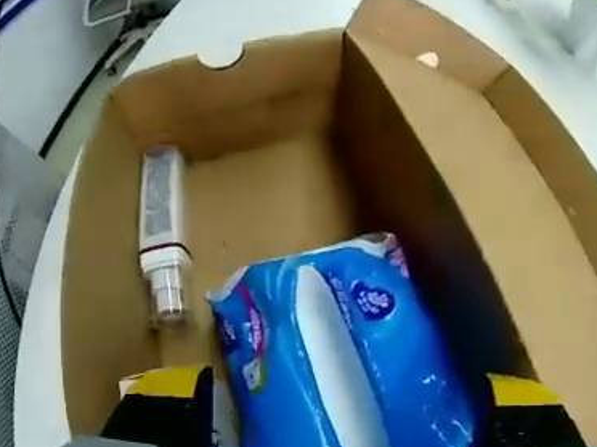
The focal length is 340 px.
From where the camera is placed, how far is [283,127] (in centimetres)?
23.0

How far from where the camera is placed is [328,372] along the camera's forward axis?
0.113 meters

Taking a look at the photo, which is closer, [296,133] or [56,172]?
[296,133]

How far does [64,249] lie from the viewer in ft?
0.385

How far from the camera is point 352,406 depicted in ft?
0.355

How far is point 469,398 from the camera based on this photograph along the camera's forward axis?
11.3 centimetres

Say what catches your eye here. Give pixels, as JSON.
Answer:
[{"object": "clear cap", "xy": [169, 292]}]

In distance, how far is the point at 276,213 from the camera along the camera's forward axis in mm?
216

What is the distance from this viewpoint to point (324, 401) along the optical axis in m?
0.108

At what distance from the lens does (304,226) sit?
211 mm

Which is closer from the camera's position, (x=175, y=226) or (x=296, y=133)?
(x=175, y=226)

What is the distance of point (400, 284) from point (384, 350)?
3.1 cm

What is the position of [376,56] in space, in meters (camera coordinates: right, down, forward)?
(0.041, -0.093, 0.168)

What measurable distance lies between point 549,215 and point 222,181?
0.219 meters

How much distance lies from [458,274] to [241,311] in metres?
0.090

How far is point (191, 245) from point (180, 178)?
4.4cm

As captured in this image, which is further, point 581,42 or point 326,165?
point 581,42

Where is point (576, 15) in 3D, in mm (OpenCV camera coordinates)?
(396, -312, 299)
